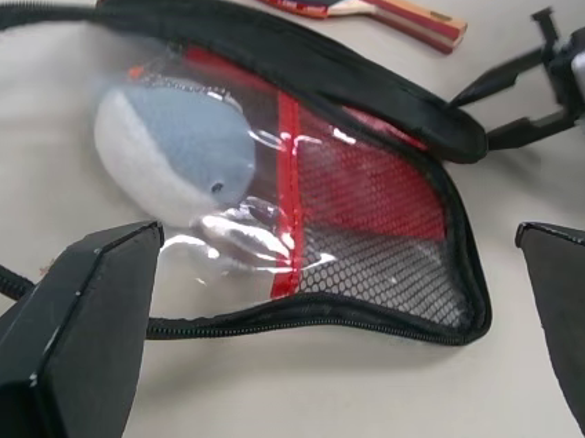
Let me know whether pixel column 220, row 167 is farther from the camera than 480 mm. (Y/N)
N
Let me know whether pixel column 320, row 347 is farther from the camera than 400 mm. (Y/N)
N
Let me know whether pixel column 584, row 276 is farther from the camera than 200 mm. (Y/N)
N
